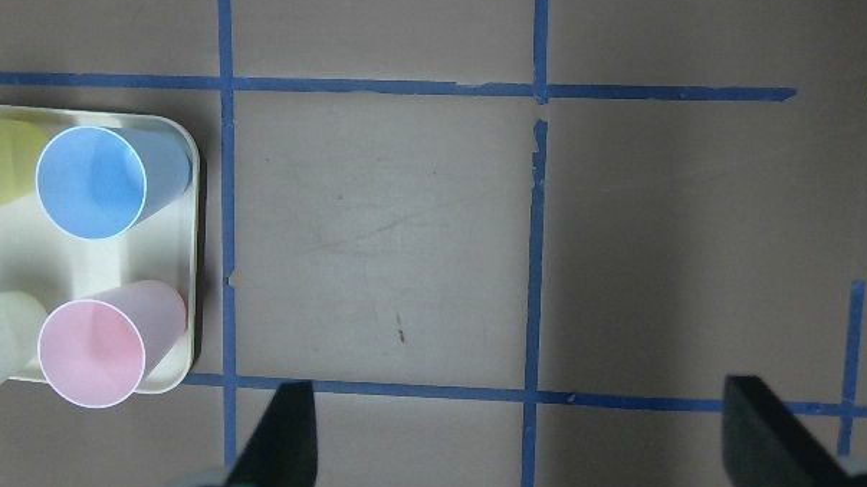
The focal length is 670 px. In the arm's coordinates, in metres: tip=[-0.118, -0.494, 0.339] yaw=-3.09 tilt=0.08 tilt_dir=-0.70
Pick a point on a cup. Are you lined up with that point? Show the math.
Cup: pixel (104, 178)
Going straight down, the gripper lands at: (510, 200)
Gap right in the picture: about -0.301 m
Gap up in the picture: about 0.024 m
Picture right, in the arm's axes = (cos(yaw), sin(yaw)) = (cos(-3.09), sin(-3.09)) = (-0.999, -0.052)
Picture up, in the arm's axes = (-sin(yaw), cos(yaw)) = (0.052, -0.999)
Move = gap right * picture right + gap up * picture up = -0.301 * (-0.999, -0.052) + 0.024 * (0.052, -0.999) = (0.302, -0.008) m
Goal = tip + move = (-0.118, -0.494) + (0.302, -0.008) = (0.184, -0.502) m
Distance to move = sqrt(0.302^2 + (-0.008)^2) = 0.302 m
Lined up (within 0.02 m)? 0.302 >= 0.02, so no
